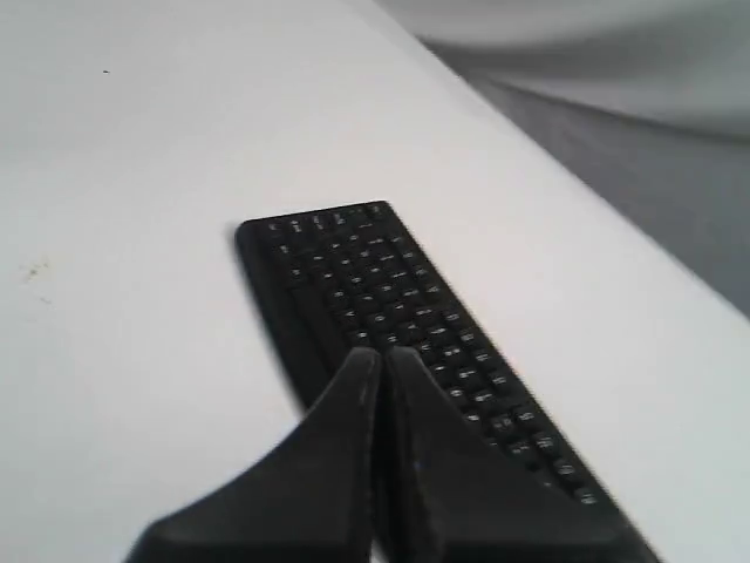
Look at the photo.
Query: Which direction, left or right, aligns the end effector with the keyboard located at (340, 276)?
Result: left
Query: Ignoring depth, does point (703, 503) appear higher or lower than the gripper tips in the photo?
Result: lower
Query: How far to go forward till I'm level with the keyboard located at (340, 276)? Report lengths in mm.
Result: approximately 302 mm
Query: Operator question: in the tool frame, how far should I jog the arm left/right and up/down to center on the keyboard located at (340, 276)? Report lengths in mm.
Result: left by 24 mm / down by 91 mm
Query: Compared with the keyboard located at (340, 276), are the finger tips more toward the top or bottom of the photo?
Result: bottom
